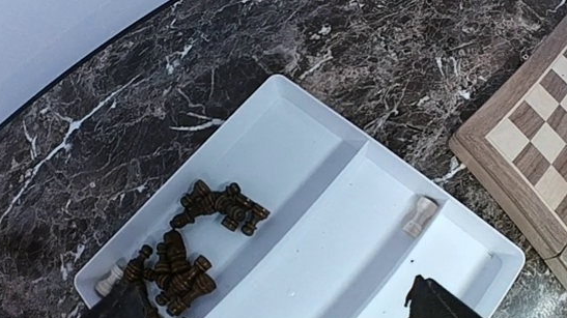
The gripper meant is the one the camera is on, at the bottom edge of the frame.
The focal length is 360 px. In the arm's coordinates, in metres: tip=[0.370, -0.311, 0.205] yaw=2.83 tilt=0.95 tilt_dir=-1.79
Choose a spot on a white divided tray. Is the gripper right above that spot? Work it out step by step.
White divided tray: at (312, 289)
Spot straight below the gripper: (308, 303)
Gap right in the picture: about 0.004 m
Gap up in the picture: about 0.011 m
Picture right, in the arm's axes = (cos(yaw), sin(yaw)) = (cos(2.83), sin(2.83)) = (-0.952, 0.307)
Picture up, in the arm's axes = (-sin(yaw), cos(yaw)) = (-0.307, -0.952)
Move = gap right * picture right + gap up * picture up = 0.004 * (-0.952, 0.307) + 0.011 * (-0.307, -0.952) = (-0.007, -0.009) m
New position = tip + move = (0.370, -0.311) + (-0.007, -0.009) = (0.363, -0.320) m
Length of the move = sqrt((-0.007)^2 + (-0.009)^2) = 0.011 m
Lined up (within 0.02 m)? 0.011 < 0.02, so yes
